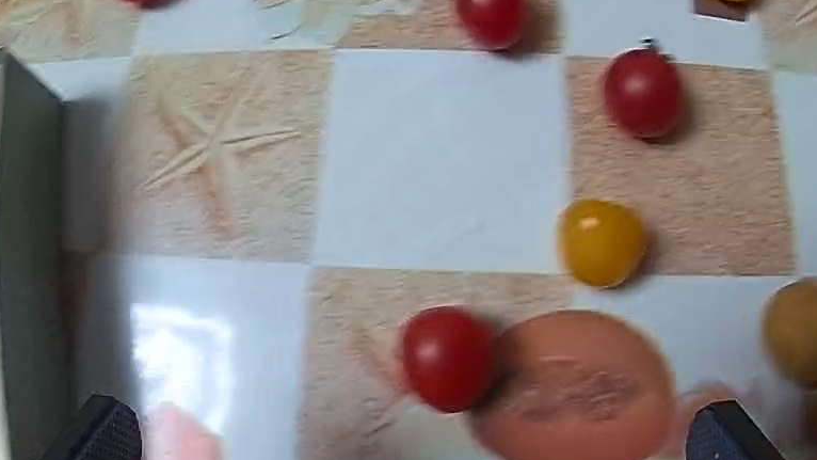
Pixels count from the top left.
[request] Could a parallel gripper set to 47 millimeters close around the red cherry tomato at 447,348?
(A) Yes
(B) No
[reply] A
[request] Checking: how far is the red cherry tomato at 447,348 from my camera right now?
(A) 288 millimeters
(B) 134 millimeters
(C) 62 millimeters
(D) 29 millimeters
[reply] B
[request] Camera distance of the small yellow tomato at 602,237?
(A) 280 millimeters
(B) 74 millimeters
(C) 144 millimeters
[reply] C
